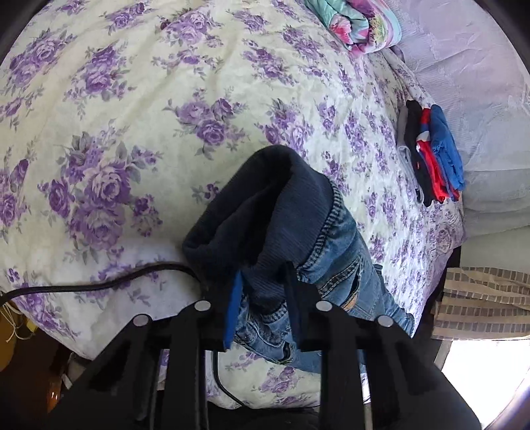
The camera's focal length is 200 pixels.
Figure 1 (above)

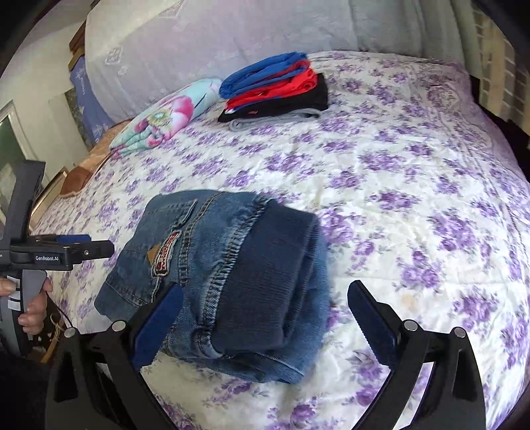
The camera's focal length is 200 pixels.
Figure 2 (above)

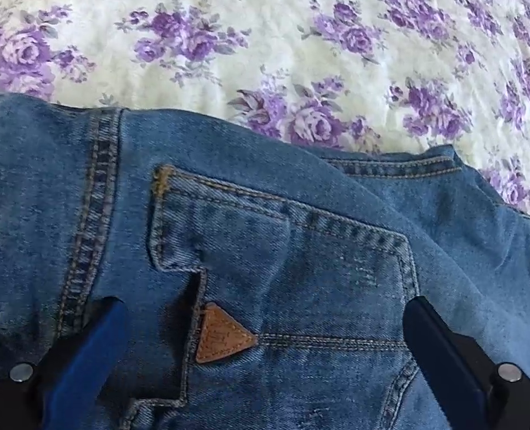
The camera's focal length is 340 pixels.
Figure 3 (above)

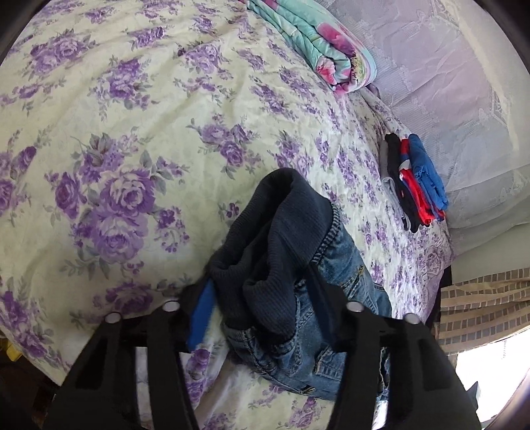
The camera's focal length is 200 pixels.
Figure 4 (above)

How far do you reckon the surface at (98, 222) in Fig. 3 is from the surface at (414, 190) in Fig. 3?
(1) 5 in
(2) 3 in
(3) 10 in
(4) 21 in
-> 1
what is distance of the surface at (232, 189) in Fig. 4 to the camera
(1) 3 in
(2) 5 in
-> 2
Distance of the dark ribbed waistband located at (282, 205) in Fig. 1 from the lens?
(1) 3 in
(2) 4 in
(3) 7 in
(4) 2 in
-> 2
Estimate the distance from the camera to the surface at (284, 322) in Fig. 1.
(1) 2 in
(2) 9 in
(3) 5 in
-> 3
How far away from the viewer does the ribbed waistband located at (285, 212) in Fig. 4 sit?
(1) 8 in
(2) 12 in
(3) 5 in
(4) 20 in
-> 3
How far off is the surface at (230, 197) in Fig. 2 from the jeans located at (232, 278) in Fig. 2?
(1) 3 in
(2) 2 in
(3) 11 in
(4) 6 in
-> 1
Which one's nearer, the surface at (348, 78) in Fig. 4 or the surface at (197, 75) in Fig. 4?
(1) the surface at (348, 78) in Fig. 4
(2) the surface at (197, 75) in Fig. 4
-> 2
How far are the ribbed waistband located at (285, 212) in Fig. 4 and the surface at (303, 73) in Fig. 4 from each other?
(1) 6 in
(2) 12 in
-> 2
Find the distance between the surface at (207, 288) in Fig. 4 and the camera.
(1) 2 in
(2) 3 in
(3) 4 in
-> 3
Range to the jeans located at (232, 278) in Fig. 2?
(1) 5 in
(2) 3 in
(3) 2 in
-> 1
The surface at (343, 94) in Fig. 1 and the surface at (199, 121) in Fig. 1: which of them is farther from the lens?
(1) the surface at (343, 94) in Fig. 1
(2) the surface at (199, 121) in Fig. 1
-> 1
